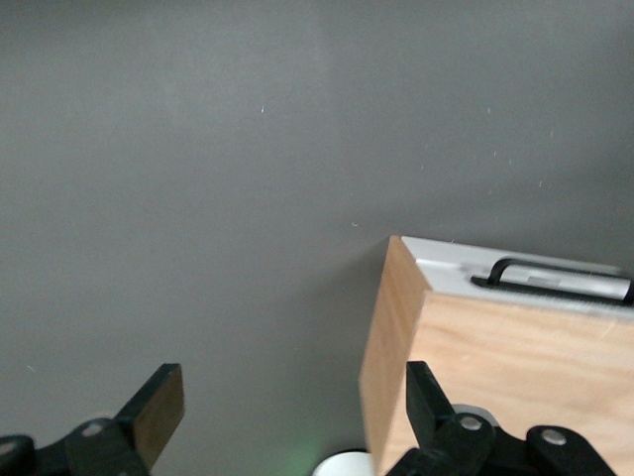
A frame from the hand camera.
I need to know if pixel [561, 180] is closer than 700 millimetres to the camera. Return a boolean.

True

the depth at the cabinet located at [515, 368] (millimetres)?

381 millimetres.

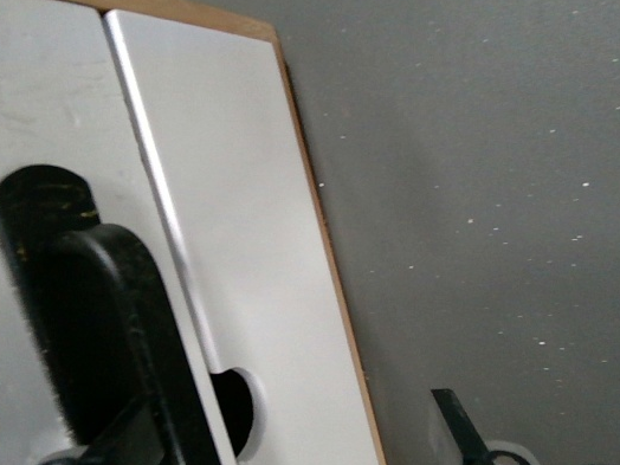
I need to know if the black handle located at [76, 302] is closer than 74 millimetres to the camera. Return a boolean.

False

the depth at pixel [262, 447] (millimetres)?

195 millimetres.

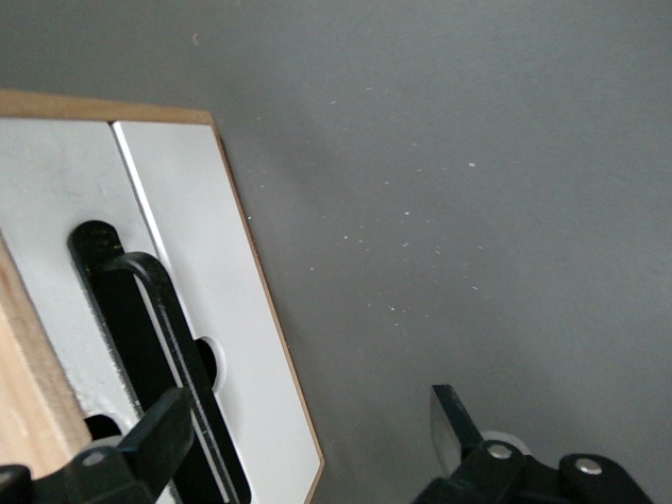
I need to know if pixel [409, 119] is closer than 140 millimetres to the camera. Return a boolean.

False

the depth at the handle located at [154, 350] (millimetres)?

227 millimetres.

